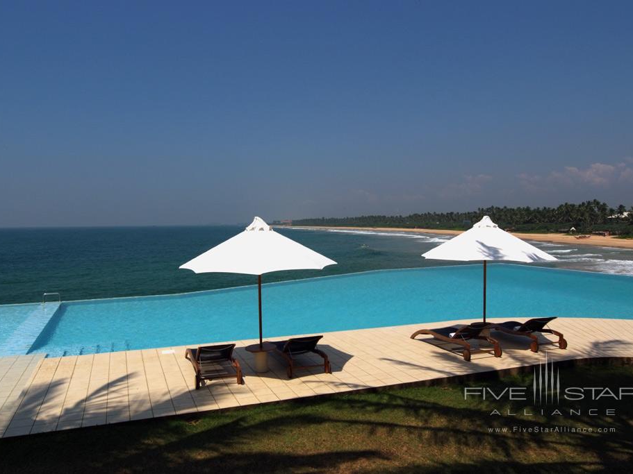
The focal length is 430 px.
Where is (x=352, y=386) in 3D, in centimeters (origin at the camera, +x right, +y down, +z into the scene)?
(48, 202, 577)

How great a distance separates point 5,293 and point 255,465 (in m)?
24.7

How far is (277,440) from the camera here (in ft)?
14.4

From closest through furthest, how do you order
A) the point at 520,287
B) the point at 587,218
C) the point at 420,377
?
the point at 420,377
the point at 520,287
the point at 587,218

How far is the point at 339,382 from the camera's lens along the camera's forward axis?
5.95 m

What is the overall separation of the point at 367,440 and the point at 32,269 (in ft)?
126

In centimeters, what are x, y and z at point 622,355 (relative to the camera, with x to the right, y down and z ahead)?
(502, 195, 718)

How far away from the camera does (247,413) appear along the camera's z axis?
16.6 feet

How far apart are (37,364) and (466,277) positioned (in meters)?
20.1

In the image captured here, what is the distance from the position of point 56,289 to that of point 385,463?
2476cm

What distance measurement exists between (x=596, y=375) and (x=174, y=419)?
6056mm

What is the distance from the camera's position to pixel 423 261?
109ft

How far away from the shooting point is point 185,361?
276 inches

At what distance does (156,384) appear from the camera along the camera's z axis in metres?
5.90

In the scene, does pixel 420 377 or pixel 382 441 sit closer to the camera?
pixel 382 441

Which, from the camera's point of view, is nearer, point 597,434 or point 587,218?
point 597,434

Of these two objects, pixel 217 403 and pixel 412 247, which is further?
pixel 412 247

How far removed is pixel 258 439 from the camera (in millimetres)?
4412

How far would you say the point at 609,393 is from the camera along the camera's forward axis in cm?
580

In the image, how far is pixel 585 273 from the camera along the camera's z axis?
2223 centimetres

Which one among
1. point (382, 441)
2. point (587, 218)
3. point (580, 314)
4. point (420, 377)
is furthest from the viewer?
point (587, 218)

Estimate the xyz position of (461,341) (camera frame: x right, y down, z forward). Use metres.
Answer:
(2.40, 1.73, 7.17)

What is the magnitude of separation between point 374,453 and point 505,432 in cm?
153
